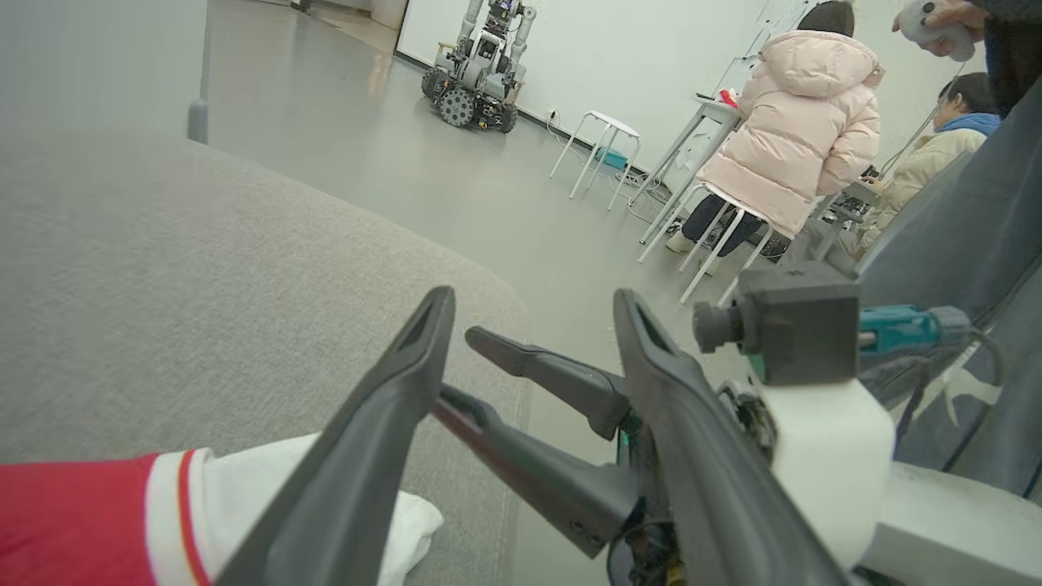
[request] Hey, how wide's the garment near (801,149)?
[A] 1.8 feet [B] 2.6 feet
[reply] A
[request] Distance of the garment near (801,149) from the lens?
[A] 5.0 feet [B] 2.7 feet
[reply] A
